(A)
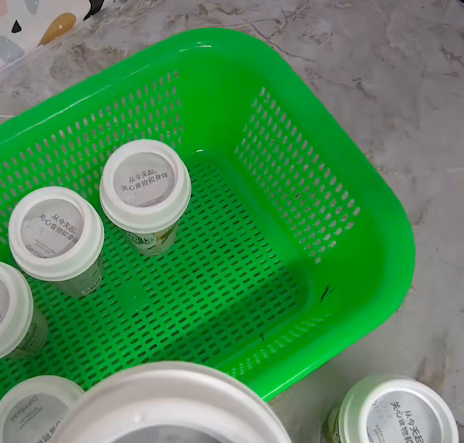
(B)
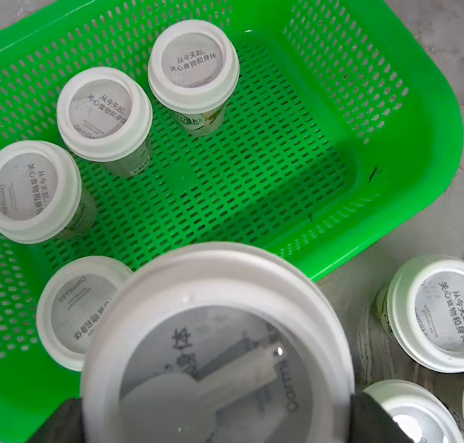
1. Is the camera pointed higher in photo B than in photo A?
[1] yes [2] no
2
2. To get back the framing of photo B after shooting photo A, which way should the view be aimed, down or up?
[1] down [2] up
1
